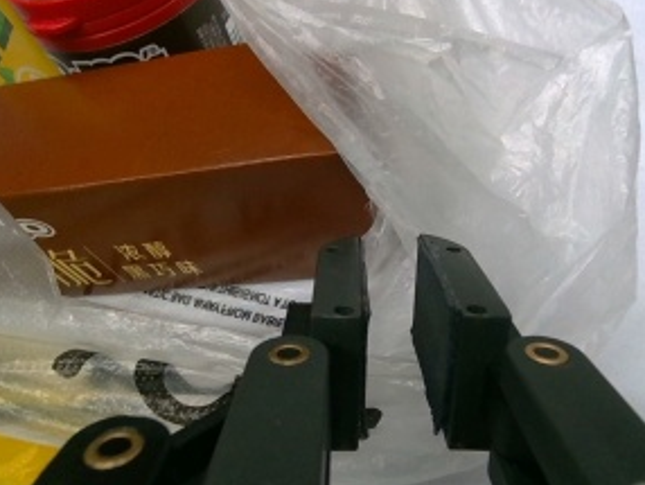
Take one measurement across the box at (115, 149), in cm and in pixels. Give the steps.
Physical size ≈ 6.7 cm
Edge pixels: (109, 69), (126, 290)
Size in pixels = √((126 − 109)² + (290 − 69)²) = 222 px
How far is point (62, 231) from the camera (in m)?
0.132
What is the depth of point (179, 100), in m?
0.123
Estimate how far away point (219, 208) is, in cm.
12.8
